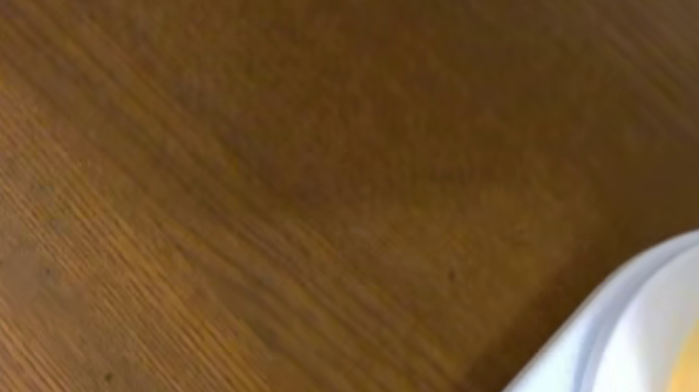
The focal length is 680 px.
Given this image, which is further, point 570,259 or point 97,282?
point 570,259

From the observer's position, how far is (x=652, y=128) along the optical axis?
0.857 feet

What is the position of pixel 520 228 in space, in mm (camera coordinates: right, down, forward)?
(60, 12, 240)

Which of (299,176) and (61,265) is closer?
(61,265)

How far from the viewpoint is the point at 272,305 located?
21.9cm

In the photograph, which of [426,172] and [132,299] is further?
[426,172]

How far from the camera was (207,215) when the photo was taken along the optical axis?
0.23 meters

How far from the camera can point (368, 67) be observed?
0.839 feet

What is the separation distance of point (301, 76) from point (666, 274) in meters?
0.14

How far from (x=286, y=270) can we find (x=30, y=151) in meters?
0.10

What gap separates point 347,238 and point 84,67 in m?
0.11

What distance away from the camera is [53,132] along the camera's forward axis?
0.23 m

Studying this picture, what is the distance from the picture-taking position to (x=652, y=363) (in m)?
0.19

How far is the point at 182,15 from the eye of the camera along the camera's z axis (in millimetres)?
254

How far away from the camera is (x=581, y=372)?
0.20 meters

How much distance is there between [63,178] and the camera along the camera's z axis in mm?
227

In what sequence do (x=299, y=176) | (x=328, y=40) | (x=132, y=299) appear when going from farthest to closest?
(x=328, y=40) → (x=299, y=176) → (x=132, y=299)

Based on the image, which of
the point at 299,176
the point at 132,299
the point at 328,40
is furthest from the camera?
the point at 328,40

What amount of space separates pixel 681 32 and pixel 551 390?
0.17 m

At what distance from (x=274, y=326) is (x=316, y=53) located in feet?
0.34

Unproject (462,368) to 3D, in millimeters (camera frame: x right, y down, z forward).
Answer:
(37, 57, 219)

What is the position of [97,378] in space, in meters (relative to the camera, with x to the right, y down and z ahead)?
(-0.079, 0.057, 0.205)
